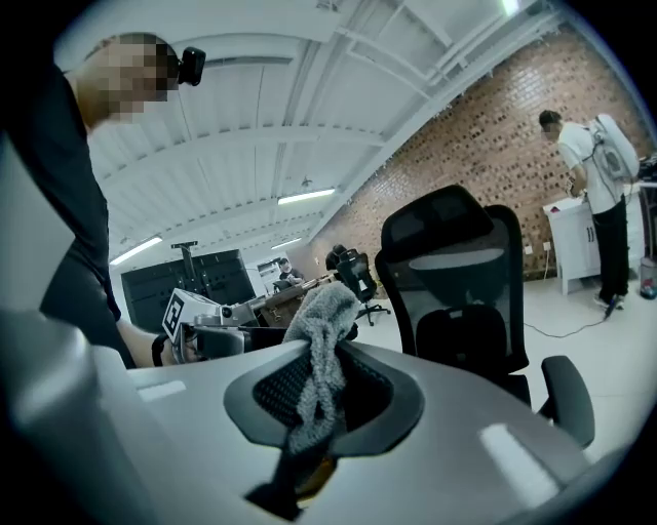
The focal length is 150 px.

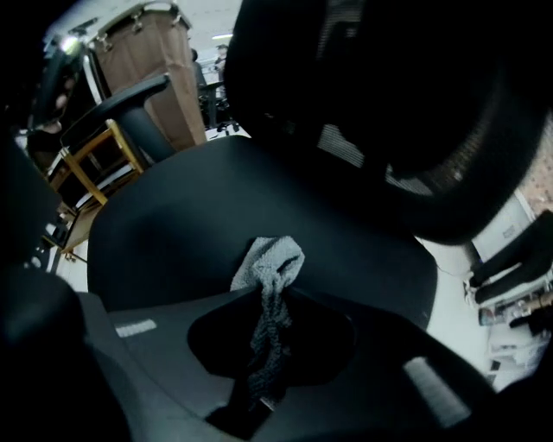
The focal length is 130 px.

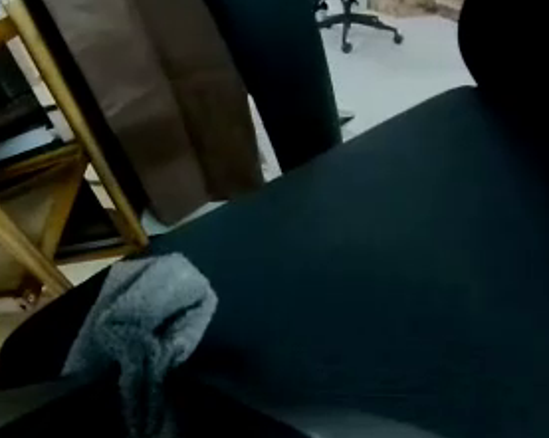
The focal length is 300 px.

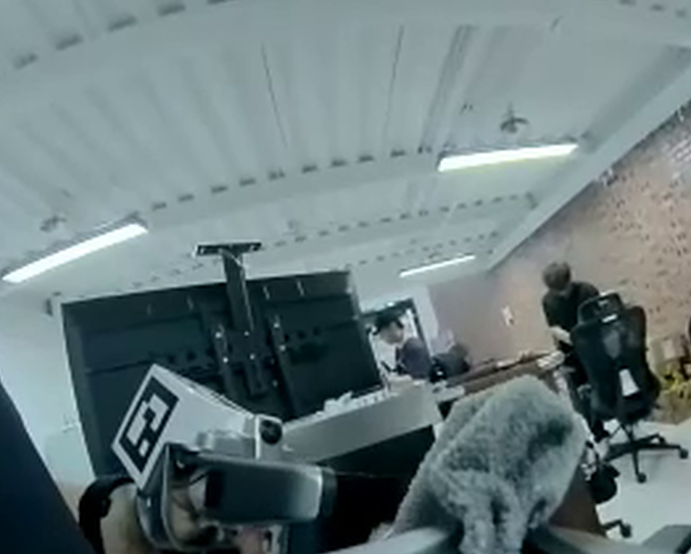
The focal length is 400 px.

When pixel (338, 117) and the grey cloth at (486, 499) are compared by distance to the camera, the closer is the grey cloth at (486, 499).
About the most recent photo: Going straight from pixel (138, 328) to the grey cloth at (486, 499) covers 1.62 m.
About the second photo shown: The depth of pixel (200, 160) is 0.21 m.
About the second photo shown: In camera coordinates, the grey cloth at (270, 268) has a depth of 0.10 m.
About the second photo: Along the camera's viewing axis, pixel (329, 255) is 0.12 m out.
